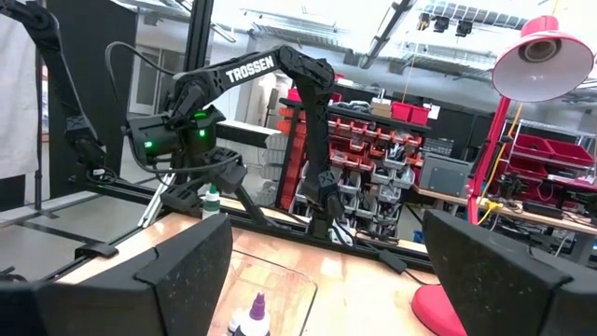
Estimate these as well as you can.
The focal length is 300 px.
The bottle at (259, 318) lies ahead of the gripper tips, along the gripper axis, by 118 millimeters.
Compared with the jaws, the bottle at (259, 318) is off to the left.
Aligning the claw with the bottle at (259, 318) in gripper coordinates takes 49 millimeters to the left and 174 millimeters down.
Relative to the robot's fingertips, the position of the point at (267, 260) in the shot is lower.
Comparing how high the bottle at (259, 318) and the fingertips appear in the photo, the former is lower.
